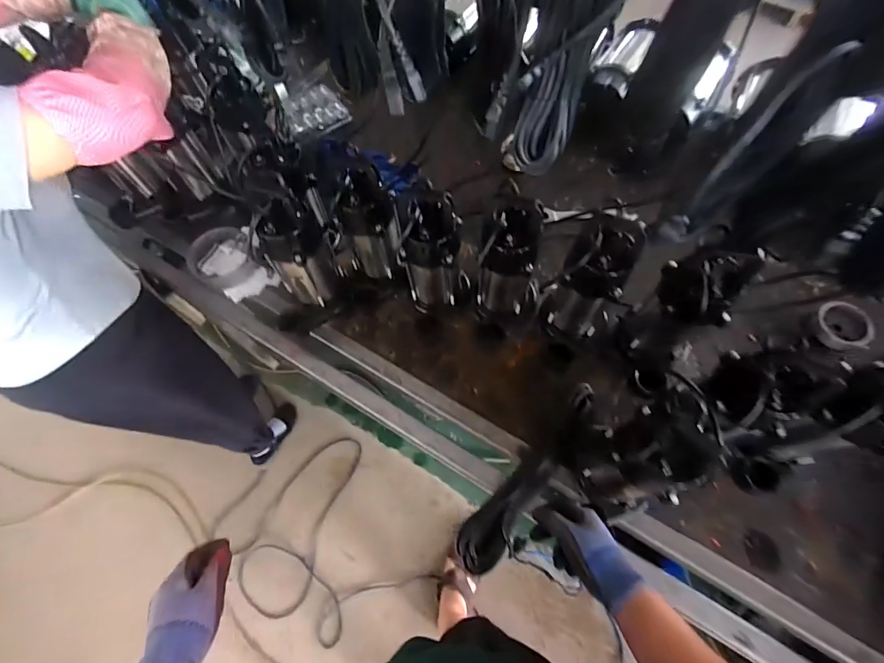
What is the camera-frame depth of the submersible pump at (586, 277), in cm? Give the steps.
Edge pixels: (624, 216), (560, 341)
Actual size across the view ≈ 22.8 cm
Size in pixels = sqrt((624 - 560)^2 + (341 - 216)^2) = 140 px
Focal length ≈ 420 px
Distance = focal length * actual size / size in pixels = 420 * 22.8 / 140 = 68.4 cm
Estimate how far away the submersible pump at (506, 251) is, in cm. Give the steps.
Edge pixels: (515, 195), (503, 323)
Actual size across the view ≈ 21.6 cm
Size in pixels = sqrt((515 - 503)^2 + (323 - 195)^2) = 129 px
Distance = focal length * actual size / size in pixels = 420 * 21.6 / 129 = 70.3 cm
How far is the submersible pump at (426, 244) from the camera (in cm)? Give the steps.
Edge pixels: (431, 190), (429, 312)
Actual size across the view ≈ 20.6 cm
Size in pixels = sqrt((431 - 429)^2 + (312 - 190)^2) = 122 px
Distance = focal length * actual size / size in pixels = 420 * 20.6 / 122 = 70.9 cm
